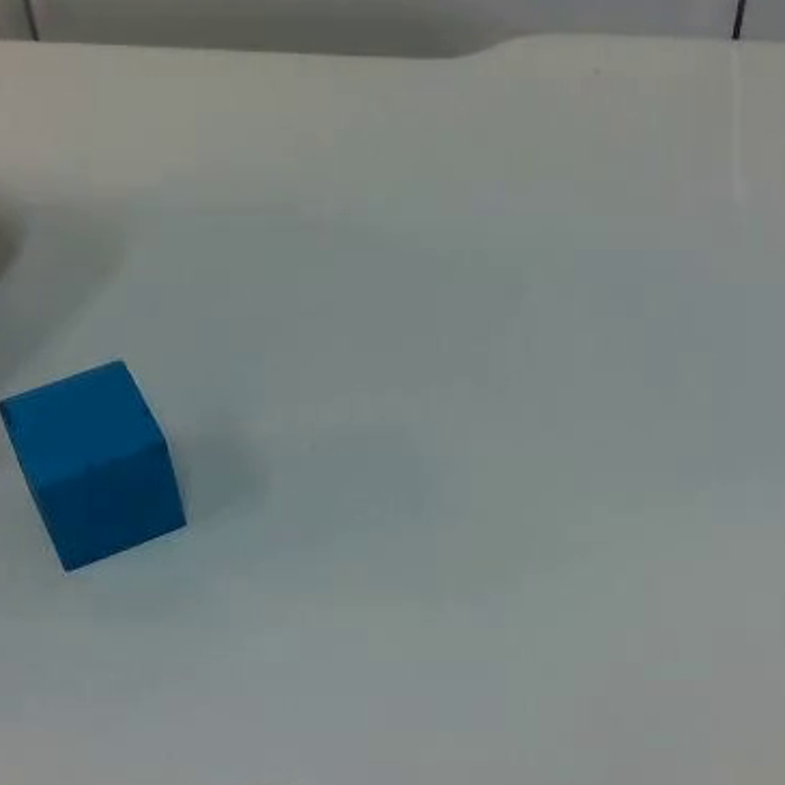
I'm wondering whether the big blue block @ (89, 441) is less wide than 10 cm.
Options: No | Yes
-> Yes
